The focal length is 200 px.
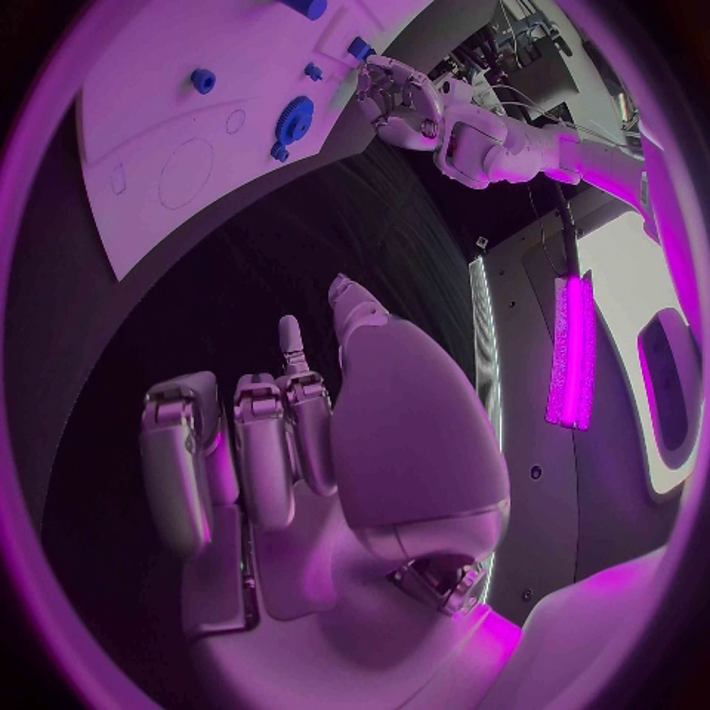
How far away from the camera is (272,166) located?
24.3cm

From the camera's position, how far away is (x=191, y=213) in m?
0.167

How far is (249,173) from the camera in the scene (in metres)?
0.211
